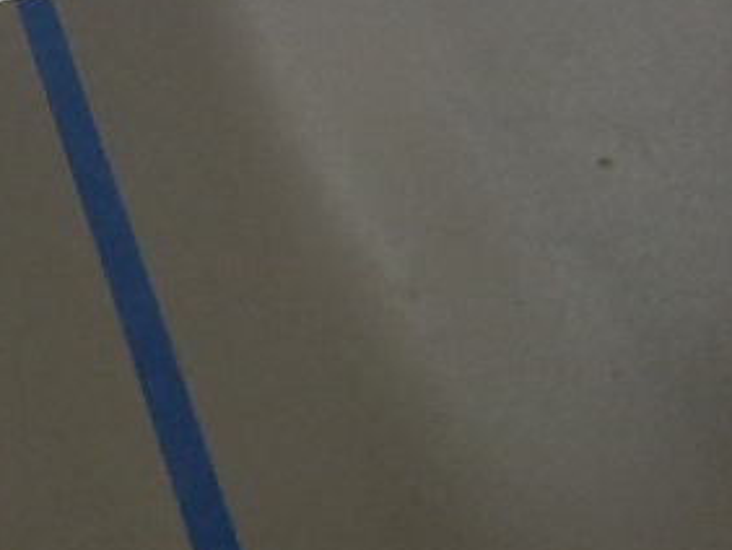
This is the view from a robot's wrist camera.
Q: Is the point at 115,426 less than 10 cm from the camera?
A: no
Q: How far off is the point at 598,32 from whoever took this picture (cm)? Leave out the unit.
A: 32.9
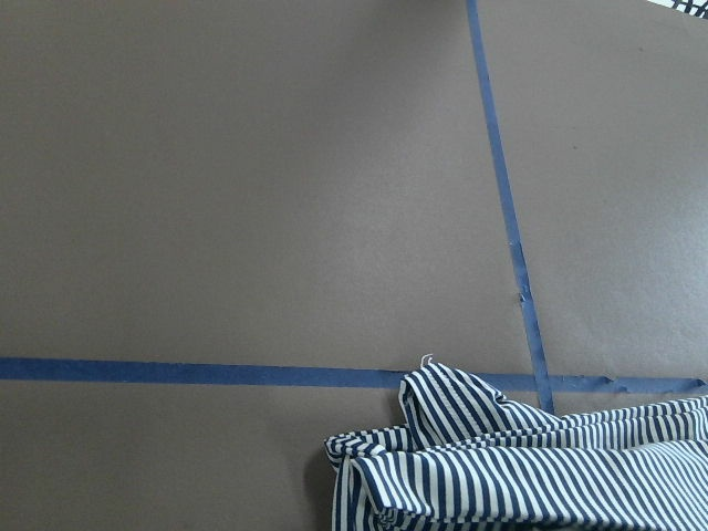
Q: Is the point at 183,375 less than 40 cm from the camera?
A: yes
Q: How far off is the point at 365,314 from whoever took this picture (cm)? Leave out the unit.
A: 29.2
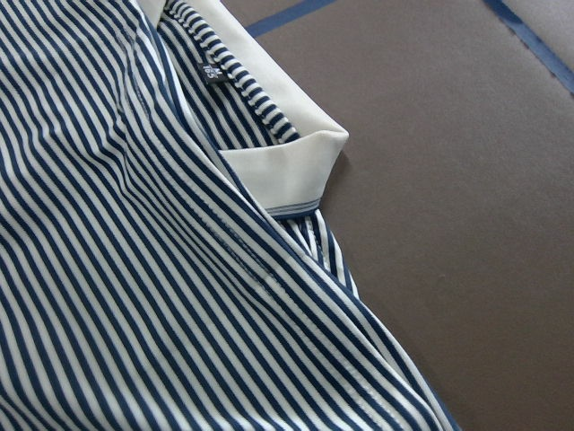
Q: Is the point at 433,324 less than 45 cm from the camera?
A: yes
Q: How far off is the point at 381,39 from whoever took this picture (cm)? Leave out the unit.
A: 24.2
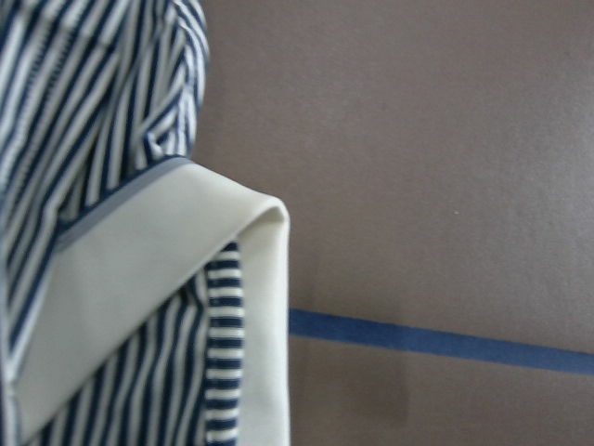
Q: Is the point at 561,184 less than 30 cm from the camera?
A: yes
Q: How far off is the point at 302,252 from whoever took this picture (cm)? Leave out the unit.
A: 17.3
